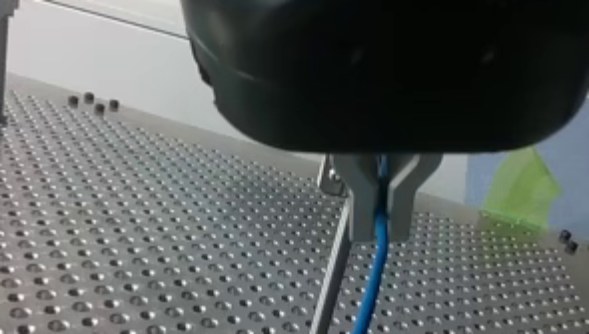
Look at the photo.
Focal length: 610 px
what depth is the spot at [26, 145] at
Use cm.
51.5 centimeters
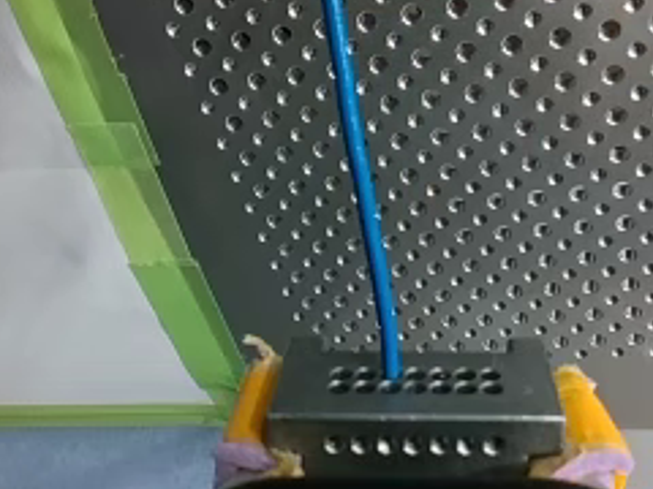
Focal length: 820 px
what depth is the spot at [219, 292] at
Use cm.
48.9 centimeters
